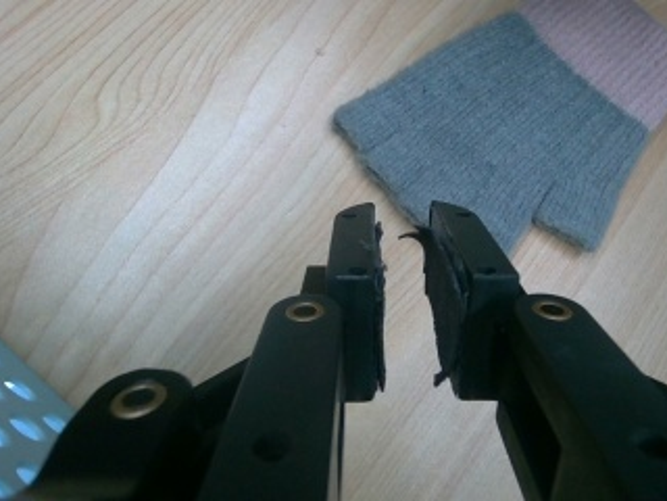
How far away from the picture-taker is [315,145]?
7.43 inches

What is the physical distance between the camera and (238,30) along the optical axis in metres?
0.203

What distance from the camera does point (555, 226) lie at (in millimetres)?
179

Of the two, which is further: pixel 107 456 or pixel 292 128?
pixel 292 128

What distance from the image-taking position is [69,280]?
0.168 m

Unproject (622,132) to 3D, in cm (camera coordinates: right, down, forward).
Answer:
(13.4, -5.5, 19.8)

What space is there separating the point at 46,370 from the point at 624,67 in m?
0.277

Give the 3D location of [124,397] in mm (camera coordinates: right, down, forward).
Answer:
(-28, 20, 63)

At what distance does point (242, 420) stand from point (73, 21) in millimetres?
210

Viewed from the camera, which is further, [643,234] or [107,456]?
[643,234]

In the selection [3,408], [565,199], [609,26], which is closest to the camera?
[3,408]

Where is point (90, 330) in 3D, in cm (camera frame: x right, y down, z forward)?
(-8.4, 2.8, 16.3)

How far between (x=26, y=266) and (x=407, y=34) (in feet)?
0.598

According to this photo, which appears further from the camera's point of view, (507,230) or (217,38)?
(217,38)

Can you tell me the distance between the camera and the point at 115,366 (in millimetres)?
160

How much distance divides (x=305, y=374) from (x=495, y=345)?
3.7 cm

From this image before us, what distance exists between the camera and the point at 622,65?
211 millimetres

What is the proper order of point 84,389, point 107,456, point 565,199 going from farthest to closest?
point 565,199 > point 84,389 > point 107,456

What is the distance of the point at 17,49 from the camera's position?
0.637 feet

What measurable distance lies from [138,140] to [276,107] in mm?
56

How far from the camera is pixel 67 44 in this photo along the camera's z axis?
19.6cm

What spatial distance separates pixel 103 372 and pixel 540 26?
0.242m

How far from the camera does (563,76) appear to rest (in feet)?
0.673
